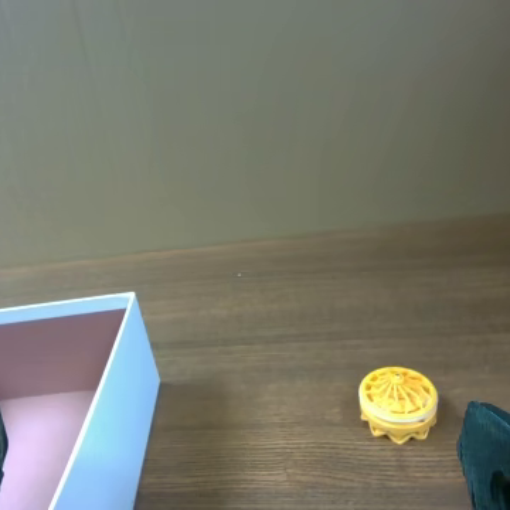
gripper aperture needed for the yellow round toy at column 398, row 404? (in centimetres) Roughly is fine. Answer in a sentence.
To grasp the yellow round toy at column 398, row 404, the gripper must open about 5cm.

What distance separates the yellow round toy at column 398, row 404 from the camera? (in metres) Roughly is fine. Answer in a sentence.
The distance between the lens and the yellow round toy at column 398, row 404 is 0.30m.

